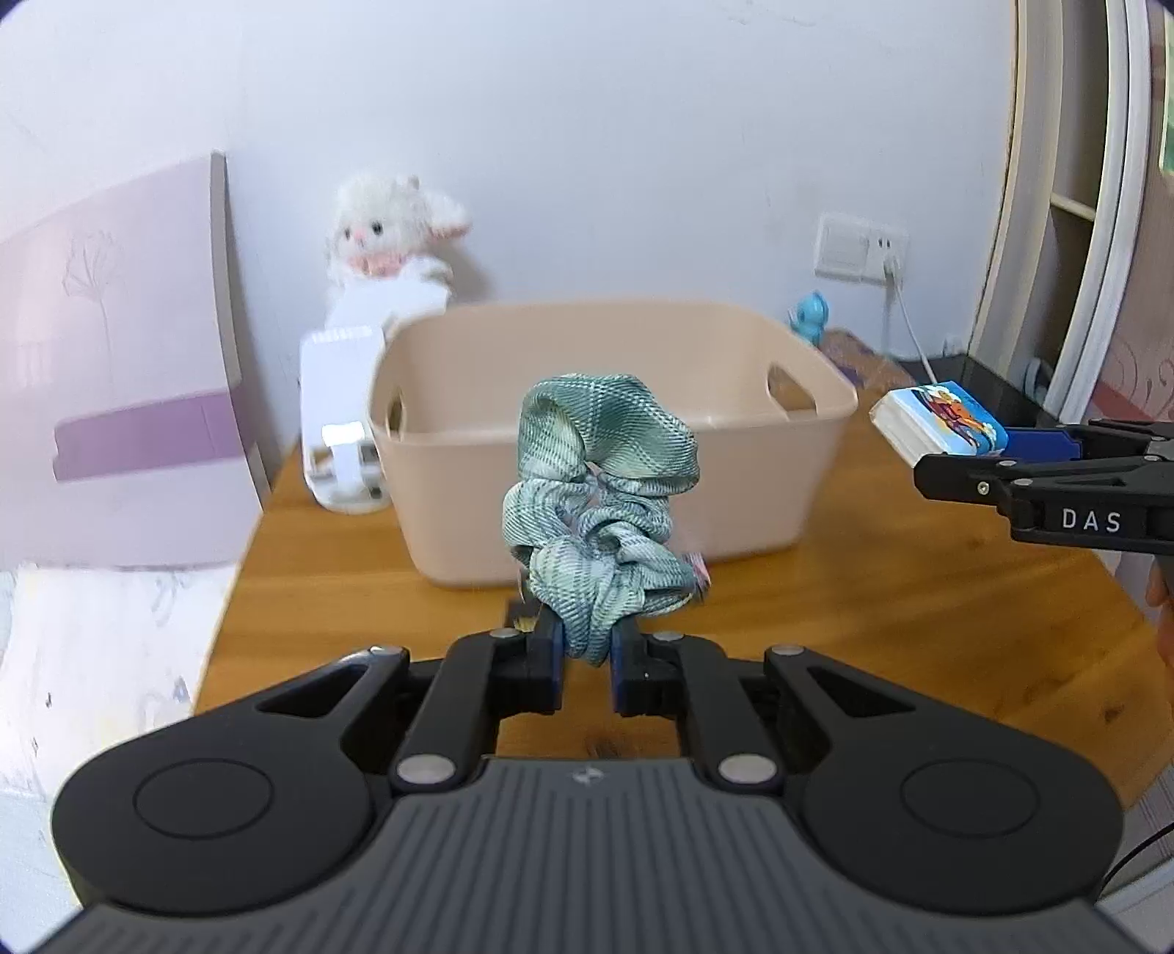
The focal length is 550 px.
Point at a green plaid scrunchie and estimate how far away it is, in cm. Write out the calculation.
Location: (599, 500)
Endpoints: (501, 526), (669, 512)
Apparent size = √((669 − 501)² + (526 − 512)²) = 169 px
Actual size ≈ 4.9 cm
Depth = focal length × actual size / apparent size = 550 × 4.9 / 169 = 15.9 cm
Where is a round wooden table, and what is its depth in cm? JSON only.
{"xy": [918, 610], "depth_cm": 32.5}
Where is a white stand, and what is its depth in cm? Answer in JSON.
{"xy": [342, 426], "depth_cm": 36.7}
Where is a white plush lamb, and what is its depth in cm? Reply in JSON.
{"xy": [393, 243], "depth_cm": 50.3}
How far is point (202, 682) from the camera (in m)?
0.26
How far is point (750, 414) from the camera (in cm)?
46.4
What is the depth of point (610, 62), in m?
0.51
